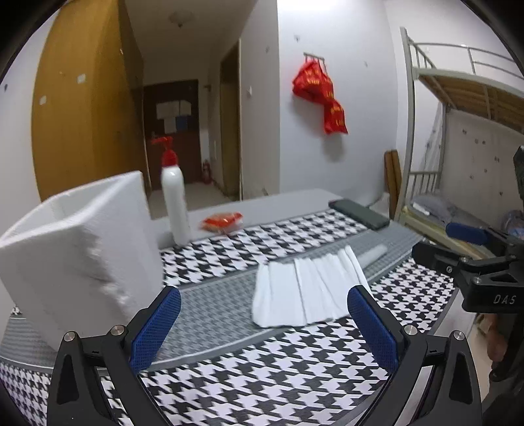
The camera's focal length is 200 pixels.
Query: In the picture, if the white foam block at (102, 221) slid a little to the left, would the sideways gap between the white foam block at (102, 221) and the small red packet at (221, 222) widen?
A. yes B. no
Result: A. yes
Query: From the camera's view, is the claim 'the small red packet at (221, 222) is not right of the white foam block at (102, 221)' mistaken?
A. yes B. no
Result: A. yes
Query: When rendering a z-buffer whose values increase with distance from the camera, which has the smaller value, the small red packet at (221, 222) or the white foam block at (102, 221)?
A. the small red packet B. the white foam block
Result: B. the white foam block
